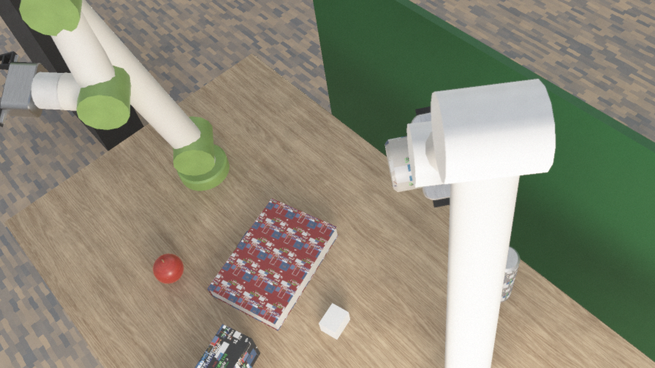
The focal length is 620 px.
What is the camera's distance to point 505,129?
1.566 ft

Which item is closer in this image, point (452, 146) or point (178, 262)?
point (452, 146)

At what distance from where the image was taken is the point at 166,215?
4.482 ft

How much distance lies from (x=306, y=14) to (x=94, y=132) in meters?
1.030

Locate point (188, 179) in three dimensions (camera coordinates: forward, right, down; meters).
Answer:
(1.373, -0.307, -0.010)

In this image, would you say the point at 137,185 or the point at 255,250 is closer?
the point at 255,250

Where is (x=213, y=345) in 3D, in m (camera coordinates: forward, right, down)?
(1.100, -0.202, 0.286)

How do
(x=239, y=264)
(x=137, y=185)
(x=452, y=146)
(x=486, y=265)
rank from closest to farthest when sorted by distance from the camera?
1. (x=452, y=146)
2. (x=486, y=265)
3. (x=239, y=264)
4. (x=137, y=185)

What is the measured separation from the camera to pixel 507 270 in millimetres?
1057

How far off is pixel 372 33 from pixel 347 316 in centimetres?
74.9

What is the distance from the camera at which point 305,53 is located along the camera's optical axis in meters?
2.575

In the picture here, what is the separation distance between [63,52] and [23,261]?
1.363 meters

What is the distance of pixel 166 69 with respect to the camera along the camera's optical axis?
2617mm

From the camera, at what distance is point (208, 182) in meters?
1.371

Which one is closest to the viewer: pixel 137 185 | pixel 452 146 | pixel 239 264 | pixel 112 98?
pixel 452 146

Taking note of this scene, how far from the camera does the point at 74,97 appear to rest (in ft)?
3.541

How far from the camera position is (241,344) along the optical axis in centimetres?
109.5

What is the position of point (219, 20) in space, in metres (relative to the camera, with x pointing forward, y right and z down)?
(2.761, -0.478, -0.728)

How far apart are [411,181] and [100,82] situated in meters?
0.553

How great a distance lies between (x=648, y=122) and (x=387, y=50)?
1.162 m

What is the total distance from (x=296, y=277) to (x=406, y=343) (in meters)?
0.241

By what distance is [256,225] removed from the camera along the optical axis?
4.214 feet
